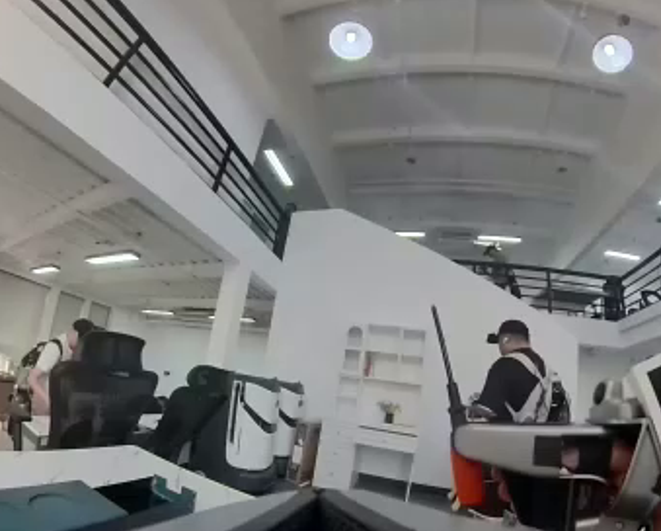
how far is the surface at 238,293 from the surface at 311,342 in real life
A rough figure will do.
111 cm
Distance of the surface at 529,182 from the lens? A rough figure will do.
589 cm
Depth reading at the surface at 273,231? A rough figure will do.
467 cm
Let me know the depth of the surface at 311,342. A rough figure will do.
368 cm
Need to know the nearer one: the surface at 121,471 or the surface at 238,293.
the surface at 121,471
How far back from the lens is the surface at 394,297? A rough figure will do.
371 cm
